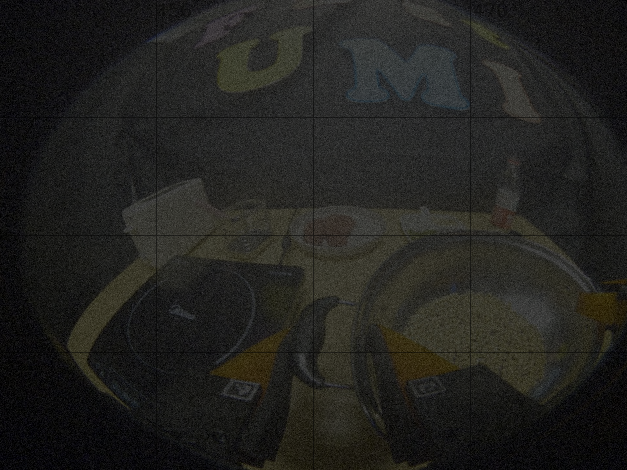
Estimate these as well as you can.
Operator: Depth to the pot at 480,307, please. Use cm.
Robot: roughly 17.9 centimetres
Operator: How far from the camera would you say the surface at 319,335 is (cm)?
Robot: roughly 12.0 centimetres
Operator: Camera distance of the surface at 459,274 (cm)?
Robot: roughly 21.4 centimetres
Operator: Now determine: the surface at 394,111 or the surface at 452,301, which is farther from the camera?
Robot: the surface at 394,111
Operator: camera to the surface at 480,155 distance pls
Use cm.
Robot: roughly 41.9 centimetres
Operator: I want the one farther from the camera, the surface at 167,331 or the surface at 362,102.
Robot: the surface at 362,102
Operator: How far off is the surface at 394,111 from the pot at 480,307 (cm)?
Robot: roughly 55.5 centimetres
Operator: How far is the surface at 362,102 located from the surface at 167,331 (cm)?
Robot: roughly 69.3 centimetres
